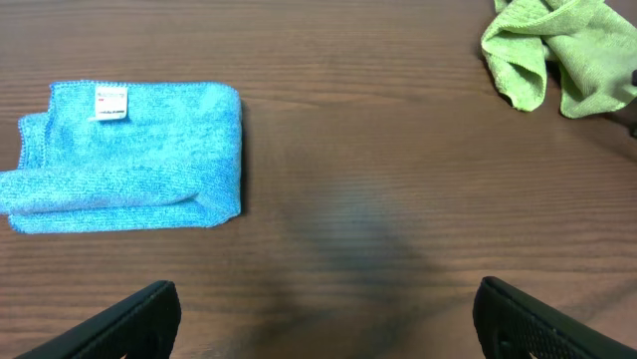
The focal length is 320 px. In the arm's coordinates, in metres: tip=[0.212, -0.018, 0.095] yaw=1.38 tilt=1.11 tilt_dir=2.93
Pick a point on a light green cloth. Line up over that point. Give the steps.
Light green cloth: at (589, 36)
Where the gripper would land: (312, 356)
Gap right in the picture ≈ 0.259 m
Gap up in the picture ≈ 0.265 m
Picture right, in the arm's axes = (cos(yaw), sin(yaw)) = (cos(1.38), sin(1.38)) = (0.190, 0.982)
Picture up, in the arm's axes = (-sin(yaw), cos(yaw)) = (-0.982, 0.190)
Move = gap right × picture right + gap up × picture up = 0.259 × (0.190, 0.982) + 0.265 × (-0.982, 0.190) = (-0.211, 0.305) m
Target = tip + move = (0.212, -0.018) + (-0.211, 0.305) = (0.001, 0.287) m
Length of the move = √((-0.211)² + 0.305²) = 0.371 m
Lined up before moving (within 0.02 m)? 0.371 ≥ 0.02, so no
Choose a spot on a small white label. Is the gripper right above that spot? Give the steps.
Small white label: at (111, 96)
Where the gripper would land: (312, 356)
Gap right in the picture ≈ -0.159 m
Gap up in the picture ≈ 0.169 m
Picture right, in the arm's axes = (cos(yaw), sin(yaw)) = (cos(1.38), sin(1.38)) = (0.190, 0.982)
Picture up, in the arm's axes = (-sin(yaw), cos(yaw)) = (-0.982, 0.190)
Move = gap right × picture right + gap up × picture up = -0.159 × (0.190, 0.982) + 0.169 × (-0.982, 0.190) = (-0.196, -0.124) m
Target = tip + move = (0.212, -0.018) + (-0.196, -0.124) = (0.016, -0.142) m
Length of the move = √((-0.196)² + (-0.124)²) = 0.232 m
Lined up (within 0.02 m)? 0.232 ≥ 0.02, so no
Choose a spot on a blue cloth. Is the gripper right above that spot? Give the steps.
Blue cloth: at (137, 173)
Where the gripper would land: (312, 356)
Gap right in the picture ≈ -0.118 m
Gap up in the picture ≈ 0.099 m
Picture right, in the arm's axes = (cos(yaw), sin(yaw)) = (cos(1.38), sin(1.38)) = (0.190, 0.982)
Picture up, in the arm's axes = (-sin(yaw), cos(yaw)) = (-0.982, 0.190)
Move = gap right × picture right + gap up × picture up = -0.118 × (0.190, 0.982) + 0.099 × (-0.982, 0.190) = (-0.120, -0.097) m
Target = tip + move = (0.212, -0.018) + (-0.120, -0.097) = (0.092, -0.115) m
Length of the move = √((-0.120)² + (-0.097)²) = 0.154 m
Lined up (within 0.02 m)? 0.154 ≥ 0.02, so no
